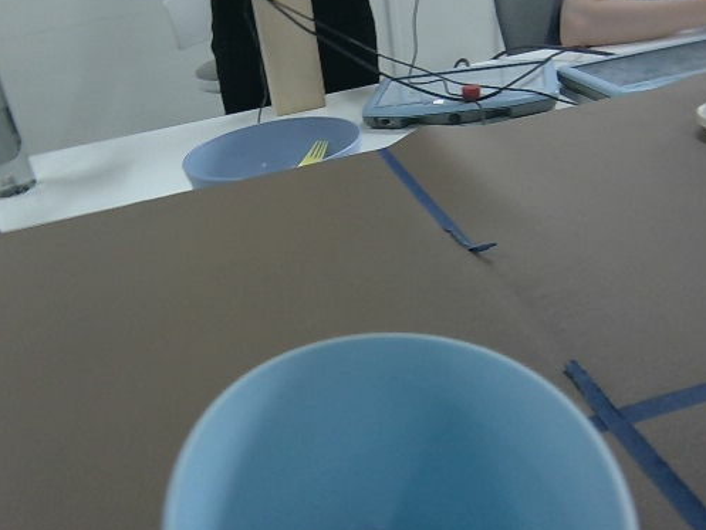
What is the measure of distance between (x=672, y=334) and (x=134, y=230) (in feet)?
1.569

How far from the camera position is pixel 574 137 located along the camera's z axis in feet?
1.864

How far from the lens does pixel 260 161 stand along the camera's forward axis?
0.864m

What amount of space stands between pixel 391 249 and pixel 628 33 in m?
0.793

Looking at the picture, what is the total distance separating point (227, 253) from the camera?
54.4 cm

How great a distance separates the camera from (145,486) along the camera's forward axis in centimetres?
33.2

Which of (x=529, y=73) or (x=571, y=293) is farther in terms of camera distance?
(x=529, y=73)

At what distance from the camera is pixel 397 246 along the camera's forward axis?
48.1 cm

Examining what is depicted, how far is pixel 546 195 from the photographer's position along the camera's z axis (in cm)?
48.9

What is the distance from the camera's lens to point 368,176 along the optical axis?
23.91 inches

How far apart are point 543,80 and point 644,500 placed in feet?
2.677

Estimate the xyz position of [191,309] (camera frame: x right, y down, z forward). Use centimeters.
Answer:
(-11.8, 3.2, 47.9)

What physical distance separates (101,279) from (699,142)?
489mm

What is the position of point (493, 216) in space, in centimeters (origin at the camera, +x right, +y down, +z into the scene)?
(10.2, -3.5, 48.1)

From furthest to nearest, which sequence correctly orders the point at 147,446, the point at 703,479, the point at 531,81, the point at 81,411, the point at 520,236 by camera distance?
the point at 531,81
the point at 520,236
the point at 81,411
the point at 147,446
the point at 703,479

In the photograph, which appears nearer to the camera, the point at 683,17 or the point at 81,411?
the point at 81,411

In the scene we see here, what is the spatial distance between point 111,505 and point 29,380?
165mm

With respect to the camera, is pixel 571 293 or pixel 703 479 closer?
pixel 703 479

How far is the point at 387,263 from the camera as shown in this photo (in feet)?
1.523

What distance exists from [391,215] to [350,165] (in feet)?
0.439

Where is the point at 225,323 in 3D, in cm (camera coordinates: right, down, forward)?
(-8.7, 4.0, 45.0)

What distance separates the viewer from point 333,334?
40.5 centimetres

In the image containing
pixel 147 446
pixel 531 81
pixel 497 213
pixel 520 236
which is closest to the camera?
pixel 147 446
